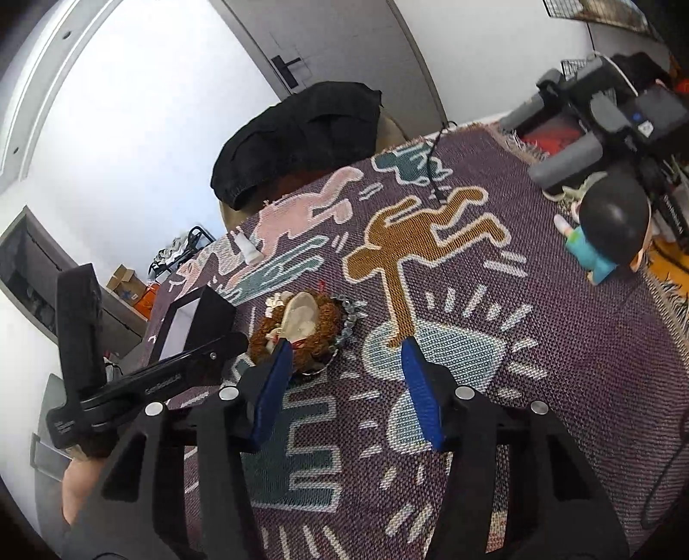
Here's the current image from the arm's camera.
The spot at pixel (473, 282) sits 21.0 centimetres from the camera.
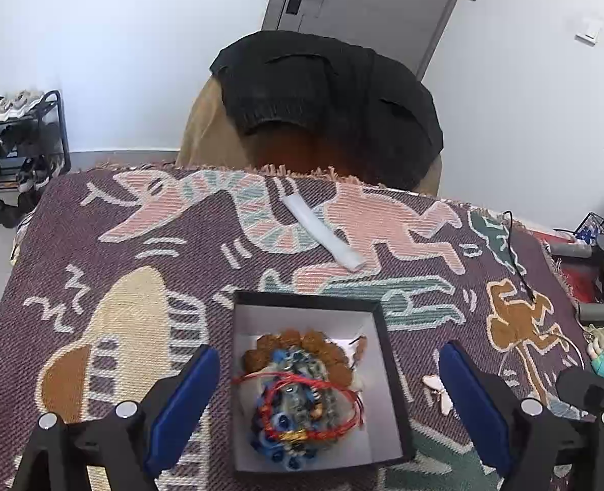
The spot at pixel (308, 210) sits 35.4 centimetres from the camera.
